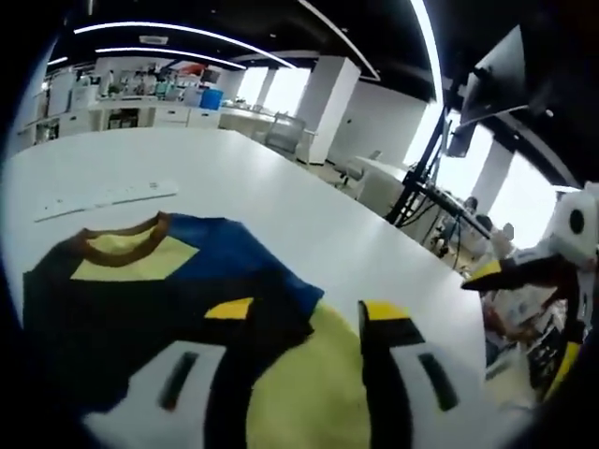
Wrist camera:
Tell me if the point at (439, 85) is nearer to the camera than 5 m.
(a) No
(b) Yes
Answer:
(b)
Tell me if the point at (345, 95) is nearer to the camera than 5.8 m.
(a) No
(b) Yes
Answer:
(b)
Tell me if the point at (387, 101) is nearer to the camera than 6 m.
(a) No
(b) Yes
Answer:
(b)
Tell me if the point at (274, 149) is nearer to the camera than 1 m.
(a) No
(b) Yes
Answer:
(a)
